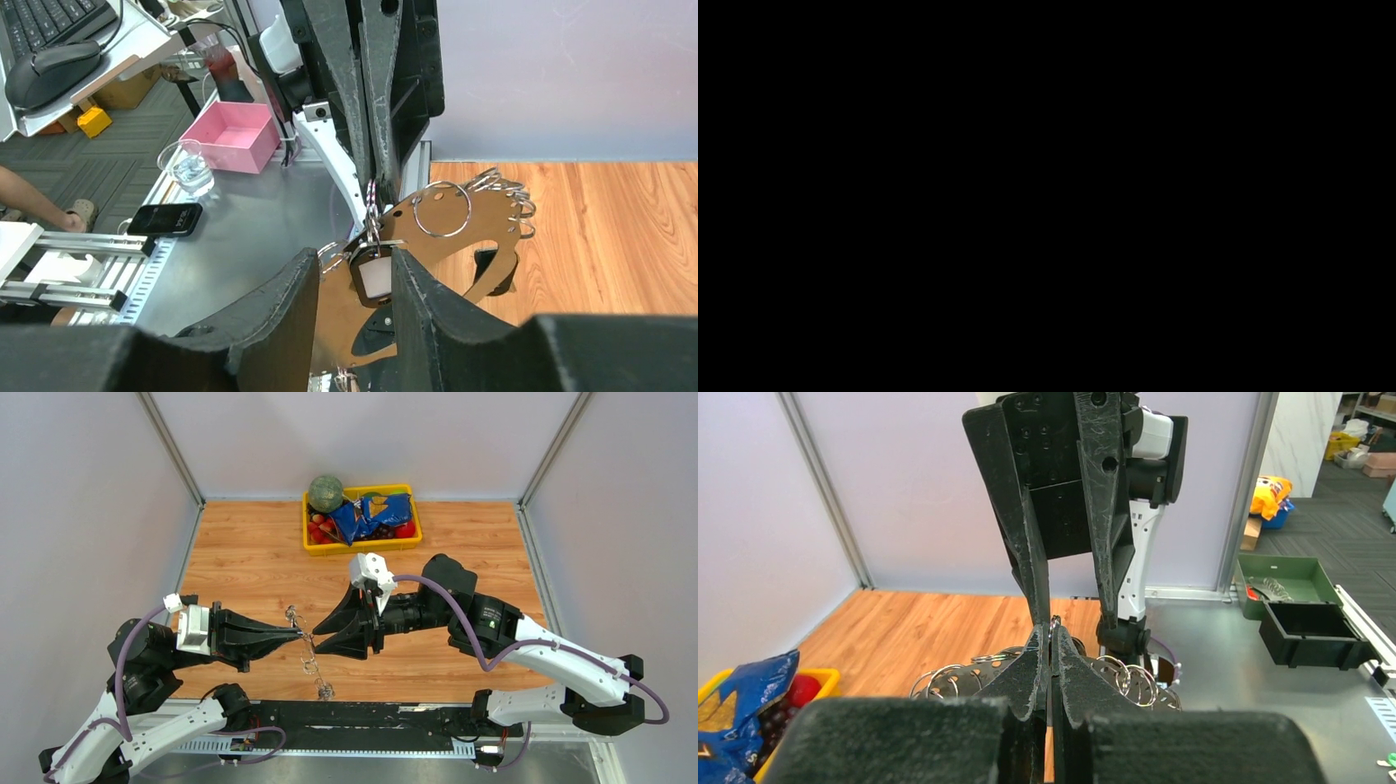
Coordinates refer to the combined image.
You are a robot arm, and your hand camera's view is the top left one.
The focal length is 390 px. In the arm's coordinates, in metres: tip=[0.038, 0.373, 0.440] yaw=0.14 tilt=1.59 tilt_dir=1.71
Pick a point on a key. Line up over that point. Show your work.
Key: pixel (371, 274)
Spot straight below the gripper: (347, 283)
Error right in the picture ≈ 0.010 m
Error up in the picture ≈ 0.002 m
Picture right, in the arm's axes = (cos(yaw), sin(yaw)) = (cos(0.14), sin(0.14)) = (0.990, 0.140)
Picture up, in the arm's axes = (-sin(yaw), cos(yaw)) = (-0.140, 0.990)
Move = error right × picture right + error up × picture up = 0.010 × (0.990, 0.140) + 0.002 × (-0.140, 0.990) = (0.010, 0.003) m
Goal = tip + move = (0.038, 0.373) + (0.010, 0.003) = (0.048, 0.376) m
Distance to move = √(0.010² + 0.003²) = 0.010 m
Already lined up (within 0.02 m)? 0.010 < 0.02, so yes
